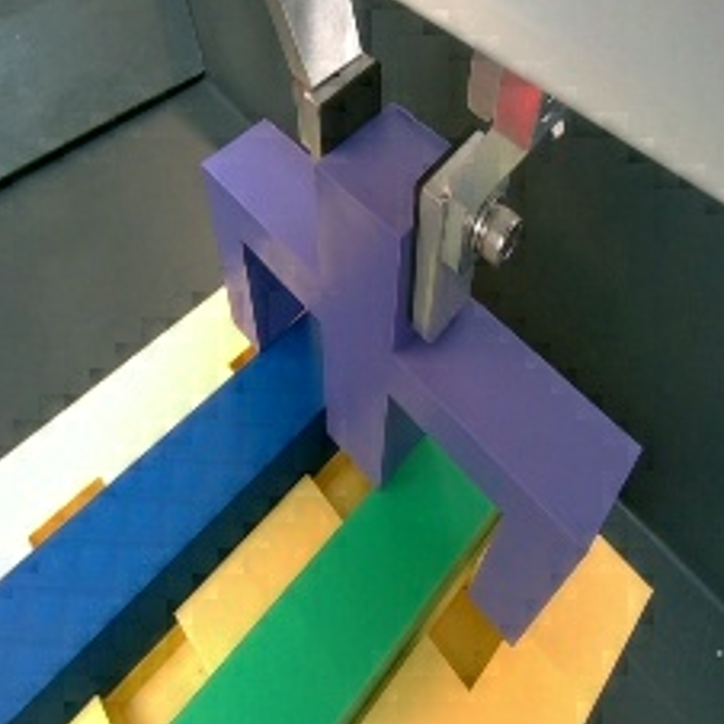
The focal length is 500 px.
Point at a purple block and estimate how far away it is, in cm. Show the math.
Pixel: (337, 232)
Endpoints: (257, 130), (591, 535)
Span in pixels = √((591 - 257)² + (535 - 130)²) = 525 px
Real span ≈ 15.8 cm
Depth = focal length · real span / span in pixels = 500 · 15.8 / 525 = 15.0 cm
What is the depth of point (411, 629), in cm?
17.6
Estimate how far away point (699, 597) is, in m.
0.263
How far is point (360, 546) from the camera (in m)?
0.187
